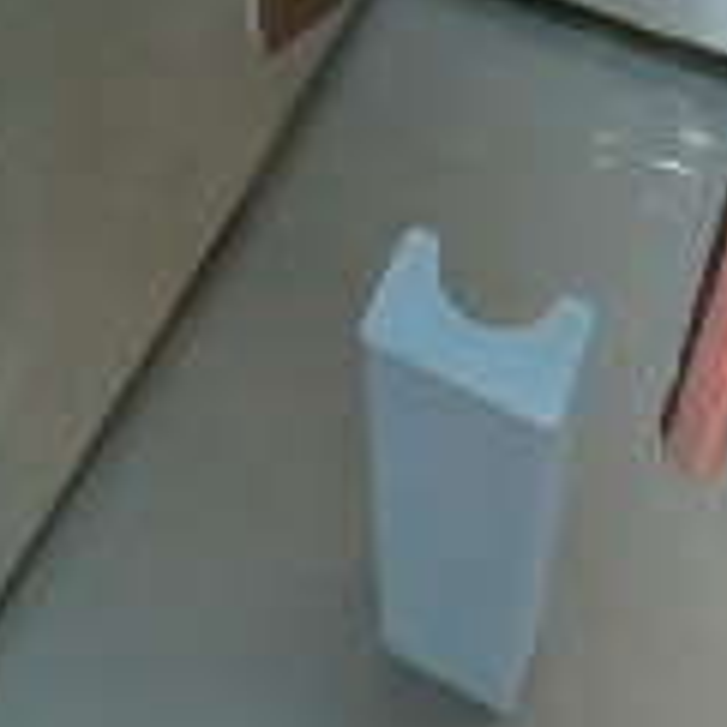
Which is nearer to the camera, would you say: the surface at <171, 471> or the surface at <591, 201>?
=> surface at <171, 471>
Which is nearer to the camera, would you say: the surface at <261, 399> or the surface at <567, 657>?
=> surface at <567, 657>
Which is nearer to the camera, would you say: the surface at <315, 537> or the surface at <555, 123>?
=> surface at <315, 537>
